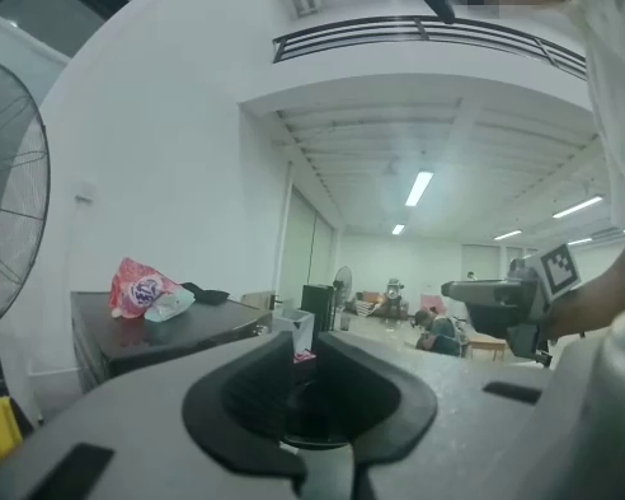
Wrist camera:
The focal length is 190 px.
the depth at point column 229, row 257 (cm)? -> 162 cm, roughly.
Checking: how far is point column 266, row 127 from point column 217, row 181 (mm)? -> Roughly 955 mm.
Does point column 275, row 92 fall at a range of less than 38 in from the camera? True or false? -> False
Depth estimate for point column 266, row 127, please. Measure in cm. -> Roughly 185 cm.
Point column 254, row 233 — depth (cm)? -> Depth: 196 cm.
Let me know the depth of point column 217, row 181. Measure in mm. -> It's 1380 mm away.
